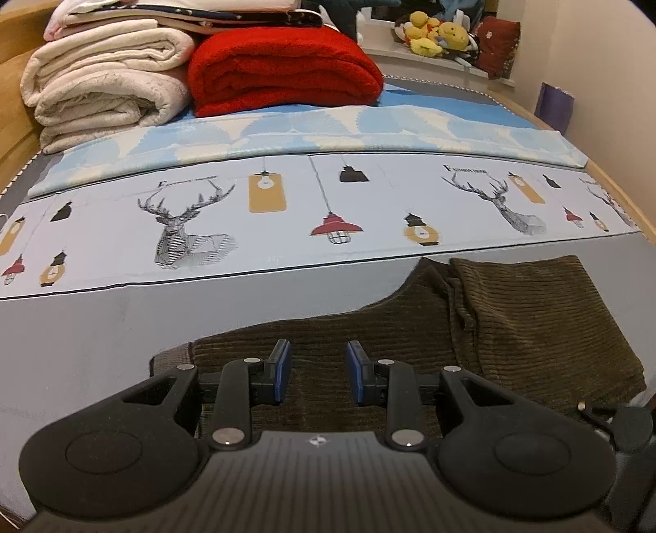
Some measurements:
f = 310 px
1. Tell me how far into the scene the grey bed sheet located at x=82, y=328 sits, measured from the camera. Measure in mm.
303 mm
2. Is the printed deer-and-lantern cover located at x=286, y=213 out past 800 mm from the camera?
no
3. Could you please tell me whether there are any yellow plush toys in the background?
Yes, there are yellow plush toys on the shelf in the background.
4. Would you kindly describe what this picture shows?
A black two-fingered gripper is held over a bed with a folded brown garment, a cloth printed with animals and lamps, and a stack of folded blankets, with plush toys on a shelf behind.
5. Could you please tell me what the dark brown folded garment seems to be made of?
It seems to be made of ribbed corduroy fabric.
